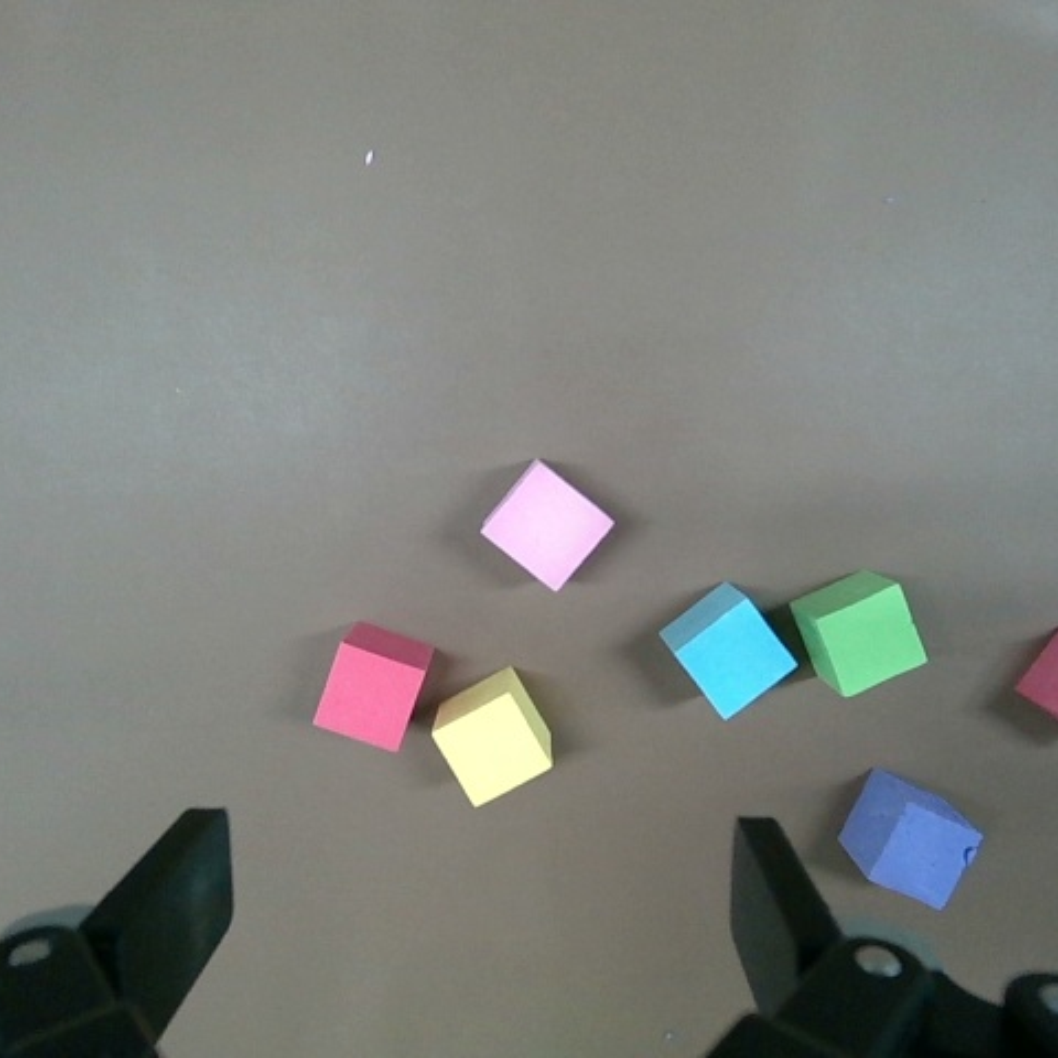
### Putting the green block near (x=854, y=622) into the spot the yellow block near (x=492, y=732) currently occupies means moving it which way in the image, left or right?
left

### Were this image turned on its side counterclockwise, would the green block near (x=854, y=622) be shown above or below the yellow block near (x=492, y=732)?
above

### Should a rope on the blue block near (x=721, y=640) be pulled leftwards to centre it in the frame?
yes

